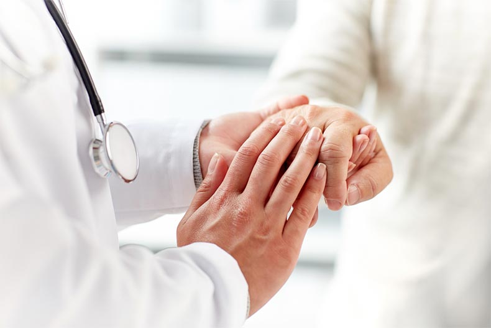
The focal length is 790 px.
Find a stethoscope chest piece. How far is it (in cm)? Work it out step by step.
Position in the image: (115, 153)
Endpoints: (106, 126), (125, 182)
Apparent size = sqrt((125 - 106)**2 + (182 - 126)**2) = 59 px
Real size ~ 5.0 cm
Distance = focal length * real size / apparent size = 790 * 5.0 / 59 = 66.9 cm
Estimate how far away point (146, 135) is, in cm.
86.4
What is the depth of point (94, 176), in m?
0.669
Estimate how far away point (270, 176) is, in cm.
72.6
